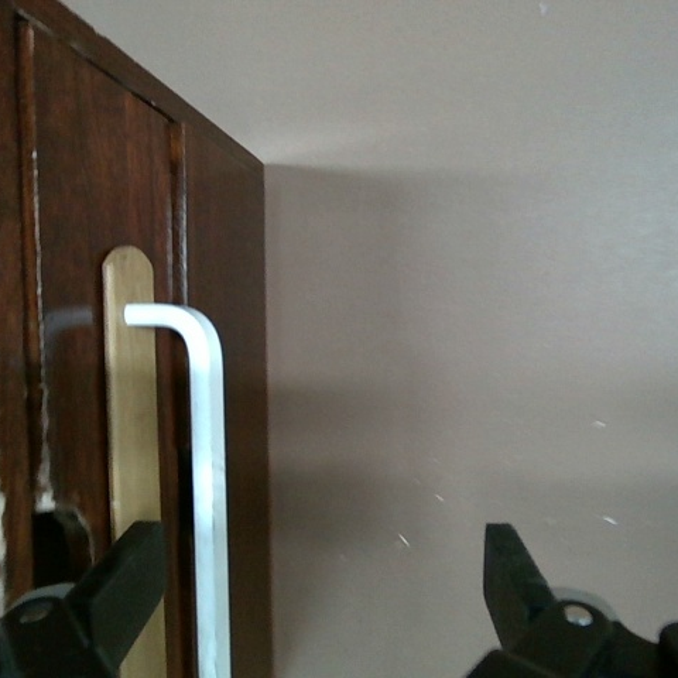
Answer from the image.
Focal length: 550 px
Approach-axis distance from fingertips to the handle, please.
(A) 1 inch
(B) 2 inches
A

So is the handle left of the fingers, or right of them?
(A) left
(B) right
A

